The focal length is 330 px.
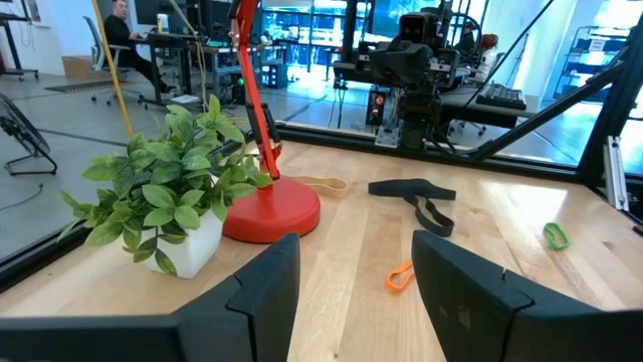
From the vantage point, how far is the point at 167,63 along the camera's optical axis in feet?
15.159

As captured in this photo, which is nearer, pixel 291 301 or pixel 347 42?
pixel 291 301

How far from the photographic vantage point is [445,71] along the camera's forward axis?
1.711 ft

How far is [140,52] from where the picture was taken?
14.680ft

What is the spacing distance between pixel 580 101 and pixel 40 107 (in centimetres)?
539.5

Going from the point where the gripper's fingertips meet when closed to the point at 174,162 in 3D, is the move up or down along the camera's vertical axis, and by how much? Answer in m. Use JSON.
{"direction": "up", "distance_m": 0.037}

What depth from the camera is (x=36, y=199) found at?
6.833 ft

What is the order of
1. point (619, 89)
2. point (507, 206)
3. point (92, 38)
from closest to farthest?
point (507, 206)
point (619, 89)
point (92, 38)

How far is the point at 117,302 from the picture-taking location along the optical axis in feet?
0.964

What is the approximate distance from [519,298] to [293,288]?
0.182ft

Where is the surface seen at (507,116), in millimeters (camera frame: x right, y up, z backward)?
(619, 230, -1088)

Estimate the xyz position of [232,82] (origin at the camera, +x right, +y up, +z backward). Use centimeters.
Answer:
(-143.5, 159.2, -509.1)

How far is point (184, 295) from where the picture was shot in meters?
0.308

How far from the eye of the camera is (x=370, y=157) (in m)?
0.725

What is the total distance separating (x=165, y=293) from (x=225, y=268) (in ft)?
0.202

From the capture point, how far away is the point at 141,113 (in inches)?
165.17

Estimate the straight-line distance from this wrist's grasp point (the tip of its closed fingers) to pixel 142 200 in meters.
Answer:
0.215

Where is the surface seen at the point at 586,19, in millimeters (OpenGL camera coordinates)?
(3336, 2098, -4099)

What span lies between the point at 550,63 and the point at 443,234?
16.950ft

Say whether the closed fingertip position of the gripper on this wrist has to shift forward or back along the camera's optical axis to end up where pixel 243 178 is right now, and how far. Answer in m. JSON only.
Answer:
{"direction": "forward", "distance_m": 0.182}

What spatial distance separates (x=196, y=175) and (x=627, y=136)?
93.9 centimetres

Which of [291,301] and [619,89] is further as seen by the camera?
[619,89]

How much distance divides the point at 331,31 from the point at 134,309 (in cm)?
477.1

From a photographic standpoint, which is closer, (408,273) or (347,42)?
(408,273)

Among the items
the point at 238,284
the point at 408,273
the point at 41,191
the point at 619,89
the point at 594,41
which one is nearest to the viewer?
the point at 238,284

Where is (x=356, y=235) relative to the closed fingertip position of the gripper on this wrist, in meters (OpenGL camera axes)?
(0.032, -0.048, -0.317)

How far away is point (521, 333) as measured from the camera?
5.6cm
